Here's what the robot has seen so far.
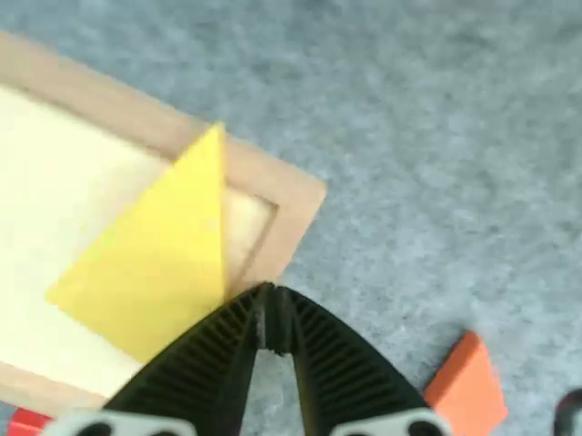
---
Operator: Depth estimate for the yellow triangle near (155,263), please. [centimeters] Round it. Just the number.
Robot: 12
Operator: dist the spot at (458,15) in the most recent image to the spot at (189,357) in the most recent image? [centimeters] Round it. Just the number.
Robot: 10
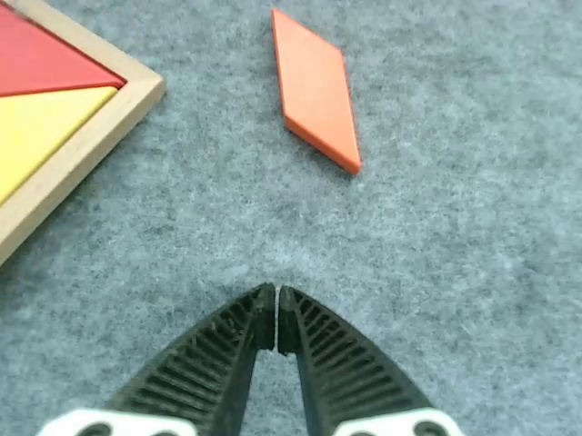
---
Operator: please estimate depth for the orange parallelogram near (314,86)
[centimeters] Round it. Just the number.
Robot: 16
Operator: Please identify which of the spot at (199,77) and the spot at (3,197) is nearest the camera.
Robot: spot at (3,197)
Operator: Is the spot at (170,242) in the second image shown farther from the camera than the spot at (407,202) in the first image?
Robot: Yes
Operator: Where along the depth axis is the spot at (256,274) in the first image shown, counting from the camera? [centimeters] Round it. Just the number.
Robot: 12
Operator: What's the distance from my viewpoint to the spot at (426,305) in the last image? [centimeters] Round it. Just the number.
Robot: 14
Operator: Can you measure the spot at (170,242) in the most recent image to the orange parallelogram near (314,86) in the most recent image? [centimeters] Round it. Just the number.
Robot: 8
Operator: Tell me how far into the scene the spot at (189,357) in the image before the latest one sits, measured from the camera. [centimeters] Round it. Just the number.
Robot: 9
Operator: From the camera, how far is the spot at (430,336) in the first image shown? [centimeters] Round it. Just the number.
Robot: 14
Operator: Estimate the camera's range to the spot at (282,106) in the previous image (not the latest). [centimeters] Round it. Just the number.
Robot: 11
